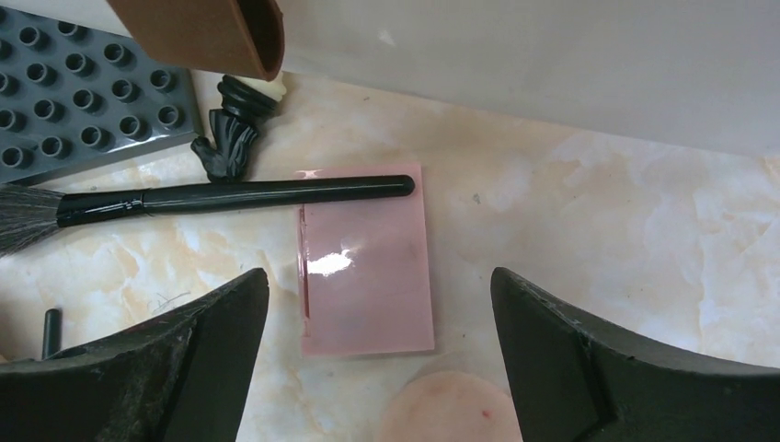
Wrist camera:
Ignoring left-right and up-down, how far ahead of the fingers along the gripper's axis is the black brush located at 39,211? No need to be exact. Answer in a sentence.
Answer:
The axial distance from the jaws to the black brush located at 39,211 is 3 centimetres.
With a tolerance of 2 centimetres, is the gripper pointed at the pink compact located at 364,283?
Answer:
yes
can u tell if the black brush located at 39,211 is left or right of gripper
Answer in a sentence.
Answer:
The side of the gripper that the black brush located at 39,211 is on is the left.
